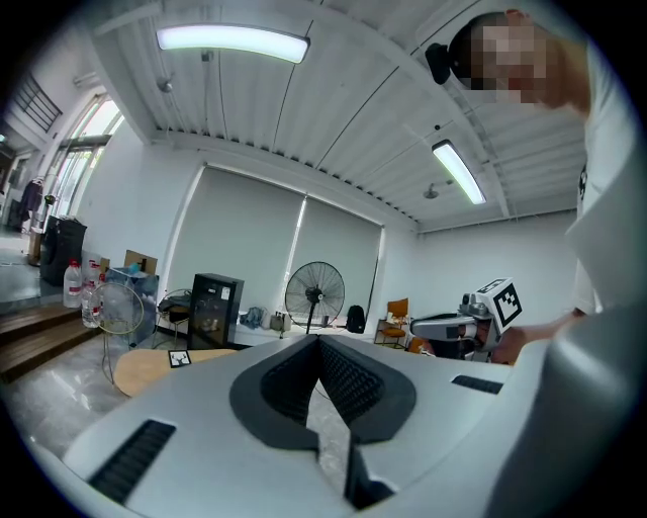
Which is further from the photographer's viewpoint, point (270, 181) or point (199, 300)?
point (270, 181)

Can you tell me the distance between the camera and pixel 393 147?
1.38m

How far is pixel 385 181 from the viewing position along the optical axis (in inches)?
76.95

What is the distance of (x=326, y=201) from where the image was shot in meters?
2.30

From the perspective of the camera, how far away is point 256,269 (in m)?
1.99

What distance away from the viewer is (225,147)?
1.62 meters

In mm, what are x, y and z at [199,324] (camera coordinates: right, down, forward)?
(-1021, 554, 1030)

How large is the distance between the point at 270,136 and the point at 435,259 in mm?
3281

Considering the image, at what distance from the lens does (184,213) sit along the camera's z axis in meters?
1.59

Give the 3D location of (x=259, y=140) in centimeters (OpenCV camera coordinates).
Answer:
(-80.9, -155.6, 163.2)

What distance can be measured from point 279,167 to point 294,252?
1.21m

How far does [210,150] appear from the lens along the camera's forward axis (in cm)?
156.1

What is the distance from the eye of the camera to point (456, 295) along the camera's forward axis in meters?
1.99

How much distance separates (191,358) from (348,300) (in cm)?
215.2

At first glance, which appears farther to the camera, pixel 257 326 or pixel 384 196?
pixel 384 196

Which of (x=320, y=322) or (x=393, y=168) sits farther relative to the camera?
(x=320, y=322)

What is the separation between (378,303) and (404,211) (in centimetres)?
171.2
